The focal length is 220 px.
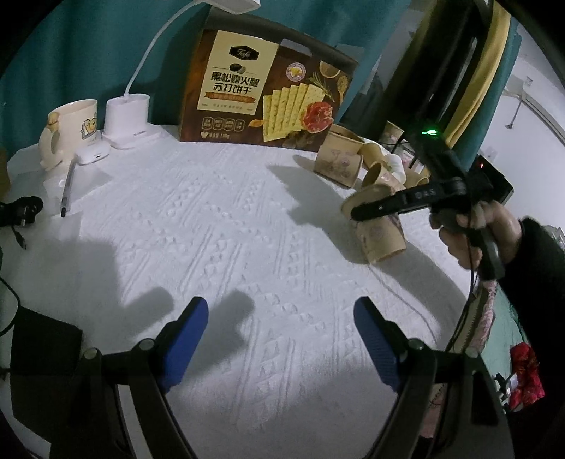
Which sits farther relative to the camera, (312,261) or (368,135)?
(368,135)

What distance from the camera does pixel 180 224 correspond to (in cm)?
21.4

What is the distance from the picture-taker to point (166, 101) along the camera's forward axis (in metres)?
0.355

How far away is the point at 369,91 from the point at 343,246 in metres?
1.382

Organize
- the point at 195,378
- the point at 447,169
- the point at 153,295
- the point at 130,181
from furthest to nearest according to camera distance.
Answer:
the point at 130,181, the point at 447,169, the point at 153,295, the point at 195,378

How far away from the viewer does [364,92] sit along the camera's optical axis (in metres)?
1.125

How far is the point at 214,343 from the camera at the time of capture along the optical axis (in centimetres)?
14.6

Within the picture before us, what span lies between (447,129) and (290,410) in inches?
51.40

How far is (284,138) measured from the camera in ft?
1.421

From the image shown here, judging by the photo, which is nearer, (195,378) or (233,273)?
(195,378)

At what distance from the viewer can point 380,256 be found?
0.242 metres

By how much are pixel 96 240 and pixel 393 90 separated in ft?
5.005

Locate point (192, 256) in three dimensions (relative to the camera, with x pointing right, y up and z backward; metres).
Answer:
(-0.083, -0.015, -0.193)

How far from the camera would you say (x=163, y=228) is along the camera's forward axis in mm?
201

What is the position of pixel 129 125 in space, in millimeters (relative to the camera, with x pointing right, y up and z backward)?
(-265, 203, -272)

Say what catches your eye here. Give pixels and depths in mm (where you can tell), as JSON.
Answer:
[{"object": "cream mug", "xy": [71, 127]}, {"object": "large cracker box", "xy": [268, 95], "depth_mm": 340}, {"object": "pen", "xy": [67, 191]}]

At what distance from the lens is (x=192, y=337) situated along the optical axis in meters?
0.092

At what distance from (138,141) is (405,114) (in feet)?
4.398
